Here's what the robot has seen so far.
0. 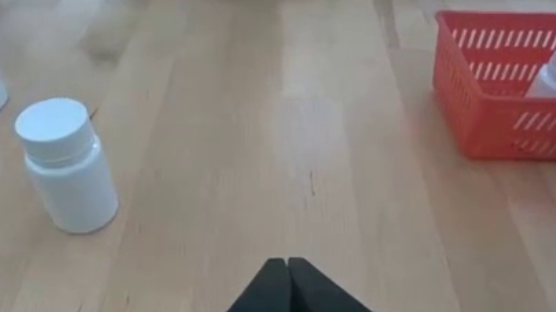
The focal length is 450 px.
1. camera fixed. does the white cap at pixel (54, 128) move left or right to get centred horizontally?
right
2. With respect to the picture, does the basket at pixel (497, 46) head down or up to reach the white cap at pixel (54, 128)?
down
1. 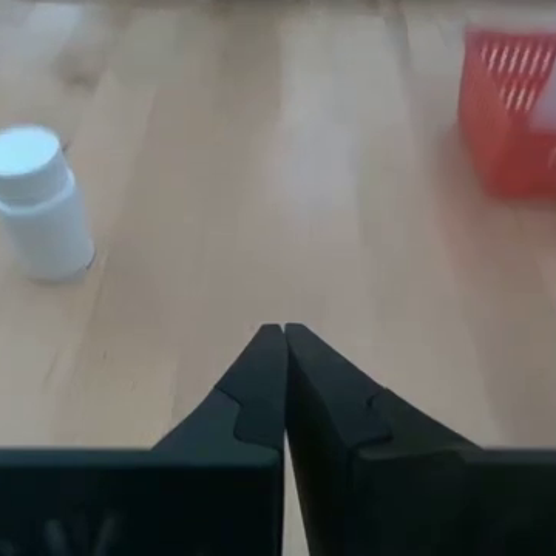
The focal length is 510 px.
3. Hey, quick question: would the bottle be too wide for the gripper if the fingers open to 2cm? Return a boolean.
true
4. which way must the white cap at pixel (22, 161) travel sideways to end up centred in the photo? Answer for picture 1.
right
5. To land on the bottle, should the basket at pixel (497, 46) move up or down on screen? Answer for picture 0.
down
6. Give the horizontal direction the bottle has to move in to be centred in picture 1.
right
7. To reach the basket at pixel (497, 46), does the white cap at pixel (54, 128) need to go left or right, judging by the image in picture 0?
right
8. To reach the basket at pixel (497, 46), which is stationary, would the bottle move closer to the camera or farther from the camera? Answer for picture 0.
farther
